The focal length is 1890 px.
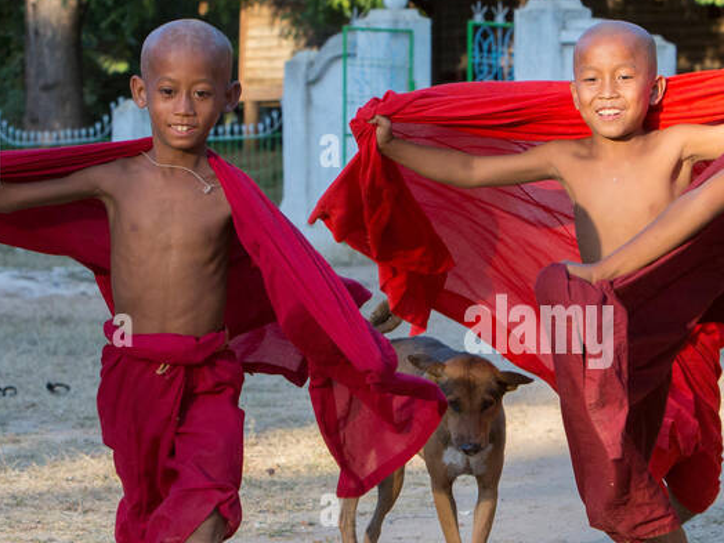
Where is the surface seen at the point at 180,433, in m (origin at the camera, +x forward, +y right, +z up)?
(5.57, -0.53, -0.47)

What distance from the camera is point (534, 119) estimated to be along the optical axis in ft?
20.9

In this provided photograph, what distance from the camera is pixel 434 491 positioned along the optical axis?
22.7 feet

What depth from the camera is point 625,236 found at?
232 inches

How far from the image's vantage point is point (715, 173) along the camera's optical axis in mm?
5351

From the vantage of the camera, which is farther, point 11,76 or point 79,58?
point 11,76

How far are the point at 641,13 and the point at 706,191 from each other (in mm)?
25330

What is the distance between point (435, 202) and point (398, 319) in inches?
24.9

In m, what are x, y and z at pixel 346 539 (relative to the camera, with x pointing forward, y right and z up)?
(7.12, -0.06, -1.01)

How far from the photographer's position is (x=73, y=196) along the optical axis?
18.6ft

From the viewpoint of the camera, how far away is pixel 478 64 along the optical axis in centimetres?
2311

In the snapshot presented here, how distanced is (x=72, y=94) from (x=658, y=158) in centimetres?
2456

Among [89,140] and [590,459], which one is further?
[89,140]

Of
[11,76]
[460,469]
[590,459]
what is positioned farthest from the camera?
[11,76]

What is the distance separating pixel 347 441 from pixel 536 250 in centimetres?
123

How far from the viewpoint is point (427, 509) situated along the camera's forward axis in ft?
29.2

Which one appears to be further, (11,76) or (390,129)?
(11,76)

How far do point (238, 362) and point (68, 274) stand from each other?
14.4m

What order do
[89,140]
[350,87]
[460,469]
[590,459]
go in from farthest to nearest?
[89,140], [350,87], [460,469], [590,459]

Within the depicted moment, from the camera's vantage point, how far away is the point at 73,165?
18.8 feet

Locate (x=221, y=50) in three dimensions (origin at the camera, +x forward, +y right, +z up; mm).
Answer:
(5481, -394, 624)

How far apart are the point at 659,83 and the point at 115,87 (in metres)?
34.6

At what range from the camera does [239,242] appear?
572 cm
